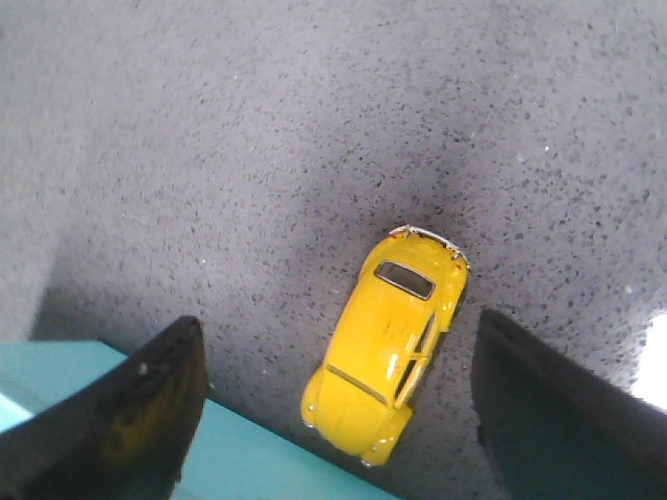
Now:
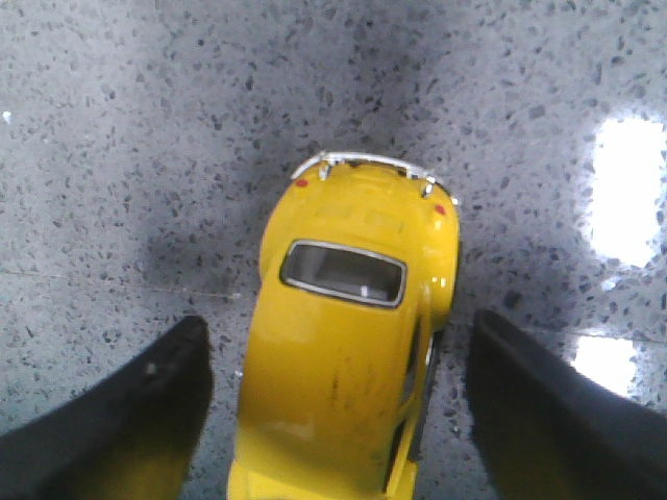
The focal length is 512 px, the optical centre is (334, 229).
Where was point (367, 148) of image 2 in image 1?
[430, 230]
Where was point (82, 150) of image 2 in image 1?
[279, 193]
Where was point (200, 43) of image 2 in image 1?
[360, 159]
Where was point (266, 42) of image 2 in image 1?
[393, 167]
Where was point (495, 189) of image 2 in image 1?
[491, 268]
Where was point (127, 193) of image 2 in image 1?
[295, 221]
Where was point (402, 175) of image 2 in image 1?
[444, 246]
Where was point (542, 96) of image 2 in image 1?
[523, 229]
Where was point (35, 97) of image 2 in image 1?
[264, 161]
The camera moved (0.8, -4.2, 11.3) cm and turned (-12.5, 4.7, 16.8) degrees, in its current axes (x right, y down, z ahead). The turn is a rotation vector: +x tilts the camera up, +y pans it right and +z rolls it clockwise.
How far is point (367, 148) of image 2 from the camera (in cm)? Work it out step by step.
Match in image 1: (430, 230)
Lens distortion: small
With the camera's turn undone = (430, 230) rotated by (12.5, -4.7, -16.8) degrees = (369, 96)
Parallax in y = 96 - 148 = -52 px
Pixels from centre = 96 - 229 = -133 px
Depth = (focal length * move down - pixels from centre * move ahead) / parallax = (512 * (-4.2) - (-133) * 11.3) / (-52) = (-2150.4 - (-1502.9)) / (-52) = -647.5 / (-52) = 12.5 cm
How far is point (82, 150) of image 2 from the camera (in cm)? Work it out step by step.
Match in image 1: (279, 193)
Lens distortion: small
With the camera's turn undone = (279, 193) rotated by (12.5, -4.7, -16.8) degrees = (208, 103)
Parallax in x = 208 - 82 = 126 px
Pixels from centre = 208 - 334 = -126 px
Depth = (focal length * move right - pixels from centre * move ahead) / parallax = (512 * 0.8 - (-126) * 11.3) / 126 = (409.6 - (-1423.8)) / 126 = 1833.4 / 126 = 14.6 cm
